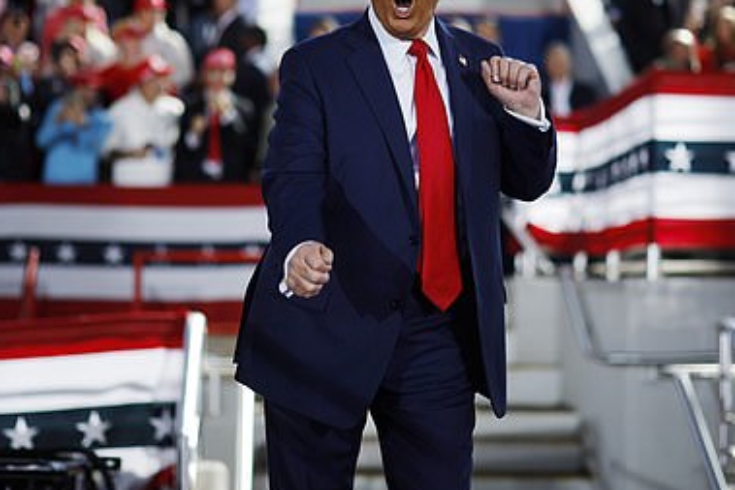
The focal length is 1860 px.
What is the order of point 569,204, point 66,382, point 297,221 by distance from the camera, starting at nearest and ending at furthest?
1. point 297,221
2. point 66,382
3. point 569,204

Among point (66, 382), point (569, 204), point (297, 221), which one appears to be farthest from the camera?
point (569, 204)

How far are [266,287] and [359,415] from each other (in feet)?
1.15

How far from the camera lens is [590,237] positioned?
1052cm

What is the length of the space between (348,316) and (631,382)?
17.1ft

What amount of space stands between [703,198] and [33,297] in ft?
14.5

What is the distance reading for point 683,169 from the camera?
9.29 metres

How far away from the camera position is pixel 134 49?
12142 mm

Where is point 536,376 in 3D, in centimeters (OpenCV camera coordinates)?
(92, 72, 1014)

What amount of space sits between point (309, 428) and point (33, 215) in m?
7.83

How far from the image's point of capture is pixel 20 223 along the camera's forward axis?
11.6 meters

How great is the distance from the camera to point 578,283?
10.2m

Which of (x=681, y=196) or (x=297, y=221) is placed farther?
(x=681, y=196)

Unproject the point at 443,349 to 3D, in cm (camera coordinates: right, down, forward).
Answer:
(17, 23, 406)

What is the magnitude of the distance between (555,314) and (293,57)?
655 cm

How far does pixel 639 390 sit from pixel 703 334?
450mm

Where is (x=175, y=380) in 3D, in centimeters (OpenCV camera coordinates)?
(-84, 60, 818)

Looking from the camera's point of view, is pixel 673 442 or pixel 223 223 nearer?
pixel 673 442

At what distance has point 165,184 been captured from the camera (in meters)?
11.7

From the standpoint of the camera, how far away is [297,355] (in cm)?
401

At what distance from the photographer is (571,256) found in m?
10.9

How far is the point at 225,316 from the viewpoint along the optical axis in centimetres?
1148

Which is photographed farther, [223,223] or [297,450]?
[223,223]
